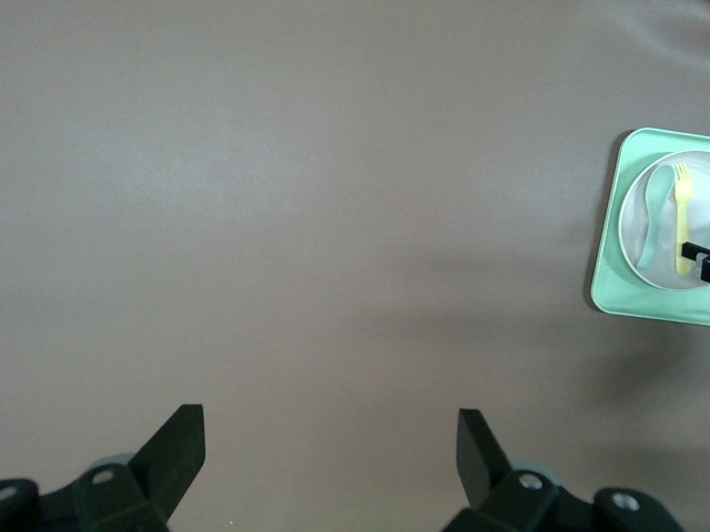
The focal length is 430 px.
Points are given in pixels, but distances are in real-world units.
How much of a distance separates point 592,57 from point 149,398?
79.1 centimetres

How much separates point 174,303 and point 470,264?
0.423 metres

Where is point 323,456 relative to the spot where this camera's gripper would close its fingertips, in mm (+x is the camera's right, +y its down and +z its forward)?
(-42, 215, 476)

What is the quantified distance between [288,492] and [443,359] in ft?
1.008

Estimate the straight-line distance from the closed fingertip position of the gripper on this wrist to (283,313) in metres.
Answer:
0.458

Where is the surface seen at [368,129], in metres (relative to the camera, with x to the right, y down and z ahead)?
(0.014, -0.194, 0.587)

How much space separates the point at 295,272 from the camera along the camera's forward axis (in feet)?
1.987

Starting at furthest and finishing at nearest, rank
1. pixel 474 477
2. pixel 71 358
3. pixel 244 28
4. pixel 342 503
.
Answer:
pixel 342 503 > pixel 71 358 > pixel 244 28 > pixel 474 477

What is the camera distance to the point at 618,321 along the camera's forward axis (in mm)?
638

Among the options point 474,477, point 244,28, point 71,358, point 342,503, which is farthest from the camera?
point 342,503

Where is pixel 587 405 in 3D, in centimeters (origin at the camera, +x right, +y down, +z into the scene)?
(34.9, 20.5, 65.1)

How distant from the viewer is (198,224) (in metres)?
0.591

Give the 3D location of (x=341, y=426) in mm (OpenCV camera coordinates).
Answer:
(-26, 230, 636)

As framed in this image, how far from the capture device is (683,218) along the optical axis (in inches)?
24.19

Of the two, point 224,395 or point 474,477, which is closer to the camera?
point 474,477

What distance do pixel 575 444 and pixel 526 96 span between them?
52.4 centimetres

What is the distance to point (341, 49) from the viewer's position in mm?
574

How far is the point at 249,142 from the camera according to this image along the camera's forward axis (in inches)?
22.91

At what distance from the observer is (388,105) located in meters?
0.585

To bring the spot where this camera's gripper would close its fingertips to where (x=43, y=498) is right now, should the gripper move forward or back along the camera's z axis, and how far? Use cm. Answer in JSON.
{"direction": "back", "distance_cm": 6.1}

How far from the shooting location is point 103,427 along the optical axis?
61.9 centimetres

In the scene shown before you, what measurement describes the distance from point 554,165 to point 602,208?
97mm

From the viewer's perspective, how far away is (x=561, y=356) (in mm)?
639

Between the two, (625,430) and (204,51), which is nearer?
(204,51)

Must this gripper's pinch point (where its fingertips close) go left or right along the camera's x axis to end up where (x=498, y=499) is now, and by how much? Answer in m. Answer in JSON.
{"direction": "right", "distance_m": 0.043}

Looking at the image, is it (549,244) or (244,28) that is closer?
(244,28)

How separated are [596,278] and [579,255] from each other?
0.043 meters
